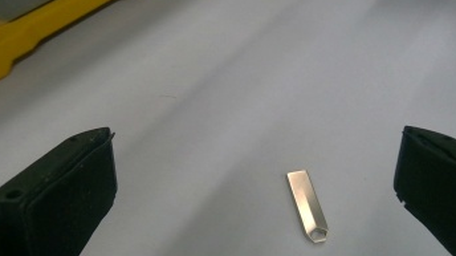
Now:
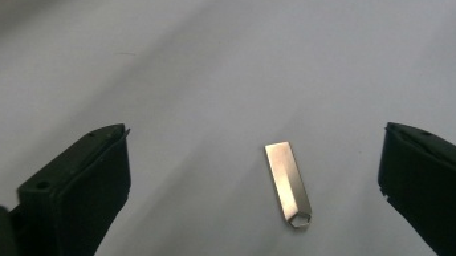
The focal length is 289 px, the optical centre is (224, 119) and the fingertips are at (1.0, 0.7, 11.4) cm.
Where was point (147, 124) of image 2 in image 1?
[186, 156]
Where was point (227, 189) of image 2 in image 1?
[255, 209]
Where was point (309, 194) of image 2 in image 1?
[325, 213]
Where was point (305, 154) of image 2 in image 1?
[320, 181]
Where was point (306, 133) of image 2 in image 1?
[321, 163]
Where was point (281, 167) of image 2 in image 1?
[300, 191]
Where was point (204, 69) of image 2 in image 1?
[233, 110]
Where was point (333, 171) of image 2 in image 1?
[345, 195]
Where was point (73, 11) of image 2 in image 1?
[122, 61]
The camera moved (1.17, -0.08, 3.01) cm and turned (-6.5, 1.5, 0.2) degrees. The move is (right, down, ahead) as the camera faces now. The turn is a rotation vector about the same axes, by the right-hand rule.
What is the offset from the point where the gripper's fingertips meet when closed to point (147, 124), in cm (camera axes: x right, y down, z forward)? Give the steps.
In image 1: (186, 156)
Lens distortion: small
Without the rotation = (186, 156) rotated by (6.5, -1.5, -0.2) degrees = (179, 123)
Disparity in x = 179 − 147 = 32 px
Pixels from centre = 179 − 224 = -45 px
Depth = (focal length × move right − pixels from centre × move ahead) ÷ disparity = (289 × 1.17 − (-45) × 3.01) ÷ 32 = (338.13 − (-135.45)) ÷ 32 = 473.58 ÷ 32 = 14.8 cm
Right of the camera = (x − centre x) × depth ÷ focal length = (147 − 224) × 14.8 ÷ 289 = -3.9 cm
Down from the camera = (y − centre y) × depth ÷ focal length = (124 − 119) × 14.8 ÷ 289 = 0.3 cm
From the fingertips = (right, down, depth) − fingertips = (-3.9, 0.3, 14.8) − (1.0, 0.7, 11.4) = (-4.9, -0.4, 3.4) cm
Is that point where the fingertips would close? no
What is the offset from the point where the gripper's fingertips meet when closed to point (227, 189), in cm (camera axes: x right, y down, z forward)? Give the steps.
In image 1: (255, 209)
Lens distortion: small
Without the rotation = (255, 209) rotated by (6.5, -1.5, -0.2) degrees = (247, 174)
Disparity in x = 247 − 227 = 20 px
Pixels from centre = 247 − 224 = 23 px
Depth = (focal length × move right − pixels from centre × move ahead) ÷ disparity = (289 × 1.17 − 23 × 3.01) ÷ 20 = (338.13 − 69.23) ÷ 20 = 268.9 ÷ 20 = 13.4 cm
Right of the camera = (x − centre x) × depth ÷ focal length = (227 − 224) × 13.4 ÷ 289 = 0.1 cm
Down from the camera = (y − centre y) × depth ÷ focal length = (189 − 119) × 13.4 ÷ 289 = 3.2 cm
From the fingertips = (right, down, depth) − fingertips = (0.1, 3.2, 13.4) − (1.0, 0.7, 11.4) = (-0.9, 2.5, 2.0) cm
Is that point where the fingertips would close? no
